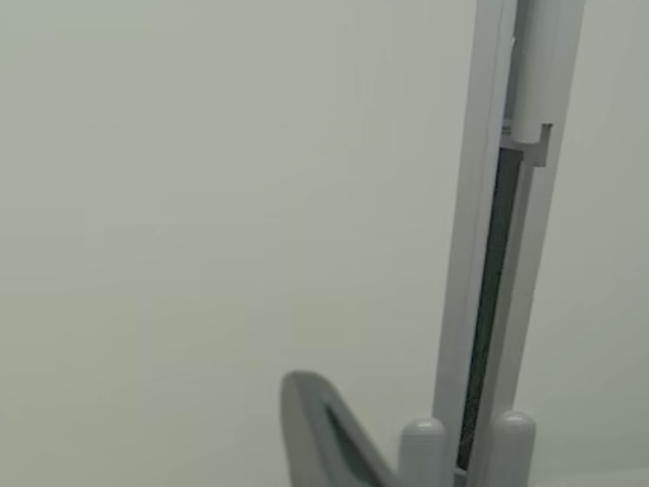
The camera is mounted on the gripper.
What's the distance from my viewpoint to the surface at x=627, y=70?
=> About 25.6 inches.
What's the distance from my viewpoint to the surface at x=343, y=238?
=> About 25.3 inches.
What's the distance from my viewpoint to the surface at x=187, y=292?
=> About 24.8 inches.
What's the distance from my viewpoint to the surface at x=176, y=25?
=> About 22.6 inches.
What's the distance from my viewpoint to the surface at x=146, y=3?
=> About 22.3 inches.
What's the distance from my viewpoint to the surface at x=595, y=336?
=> About 28.1 inches.
